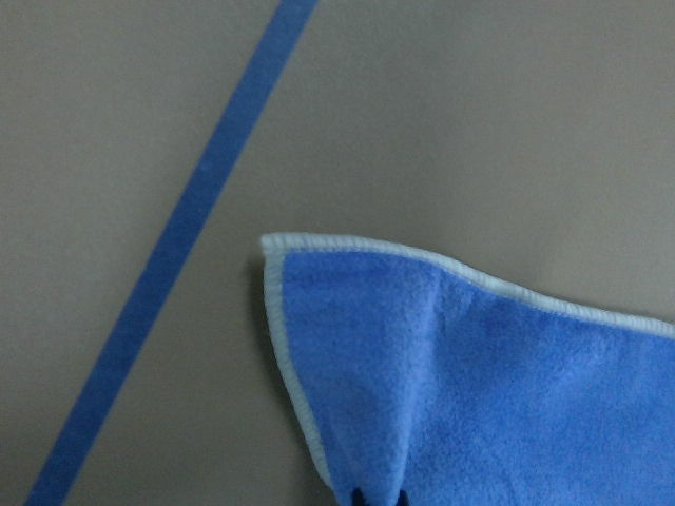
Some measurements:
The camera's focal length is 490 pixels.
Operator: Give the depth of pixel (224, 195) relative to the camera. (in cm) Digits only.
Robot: 15.2
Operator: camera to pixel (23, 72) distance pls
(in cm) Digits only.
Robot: 13.3
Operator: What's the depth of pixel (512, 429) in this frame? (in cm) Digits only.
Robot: 18.8
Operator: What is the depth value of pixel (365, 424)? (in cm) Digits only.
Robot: 15.5
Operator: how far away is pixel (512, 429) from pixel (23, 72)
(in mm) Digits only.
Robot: 201
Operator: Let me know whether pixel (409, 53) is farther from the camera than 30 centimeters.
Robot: no
